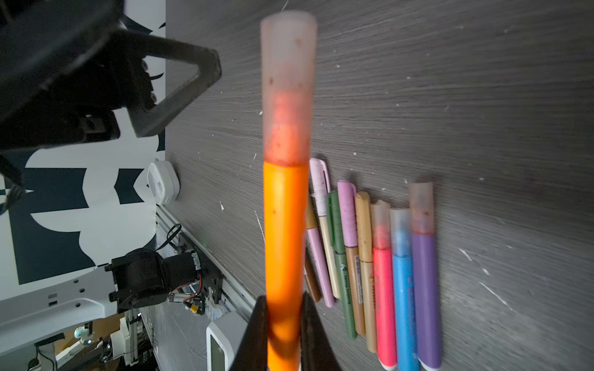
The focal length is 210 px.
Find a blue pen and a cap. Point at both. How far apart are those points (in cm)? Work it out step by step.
Blue pen: pixel (399, 214), depth ≈ 16.5 cm
Cap: pixel (347, 189), depth ≈ 19.1 cm
Offset in the image plane ≈ 3.8 cm
Depth offset = 19.1 − 16.5 = 2.6 cm
Straight-line distance = √(offset in the image plane² + depth offset²) = √(3.8² + 2.6²) = 4.6 cm
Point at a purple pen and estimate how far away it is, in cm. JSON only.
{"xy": [421, 189], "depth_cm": 15.3}
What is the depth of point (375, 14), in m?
0.18
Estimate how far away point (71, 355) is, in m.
0.86
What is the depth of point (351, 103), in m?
0.20
